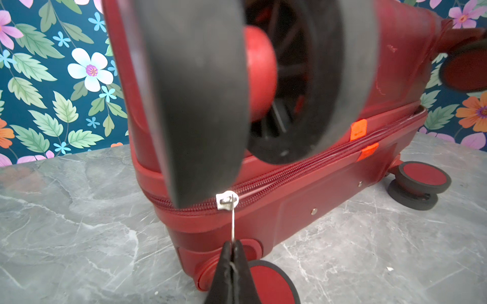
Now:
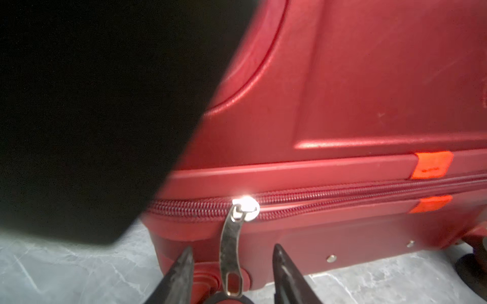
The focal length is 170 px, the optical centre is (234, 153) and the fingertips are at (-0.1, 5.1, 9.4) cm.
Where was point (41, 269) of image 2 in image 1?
[23, 270]
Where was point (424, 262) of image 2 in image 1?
[370, 194]
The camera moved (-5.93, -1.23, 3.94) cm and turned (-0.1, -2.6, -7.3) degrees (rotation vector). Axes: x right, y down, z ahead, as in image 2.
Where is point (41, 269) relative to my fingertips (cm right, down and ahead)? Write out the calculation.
Same point in image 1: (23, 270)
Lens distortion: small
Without the rotation = (23, 270) rotated by (0.1, 2.6, 7.3) degrees = (30, 238)
Parallax in y = 238 - 269 = -31 px
Pixels from centre = 238 - 153 = 85 px
Depth = (focal length * move down - pixels from centre * move ahead) / parallax = (170 * (-1.23) - 85 * 3.94) / (-31) = (-209.1 - 334.9) / (-31) = -544 / (-31) = 17.5 cm
Right of the camera: about -20.1 cm
Down from the camera: about 11.3 cm
Offset = (right, down, depth) - fingertips = (-20.1, 11.3, 17.5) - (-0.1, 5.1, 9.4) = (-20.0, 6.2, 8.1) cm
Would the fingertips close on that exact spot? no
